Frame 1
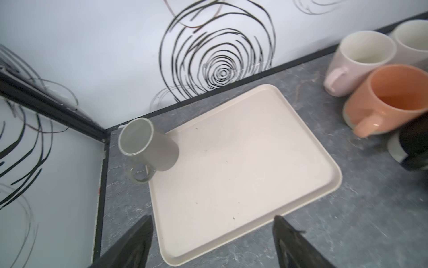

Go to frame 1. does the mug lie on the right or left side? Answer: Right.
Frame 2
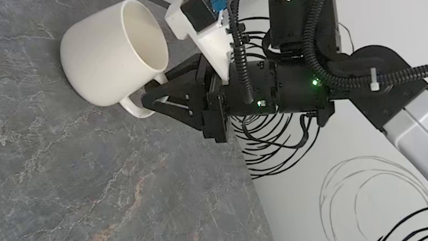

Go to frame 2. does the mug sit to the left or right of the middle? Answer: Left.
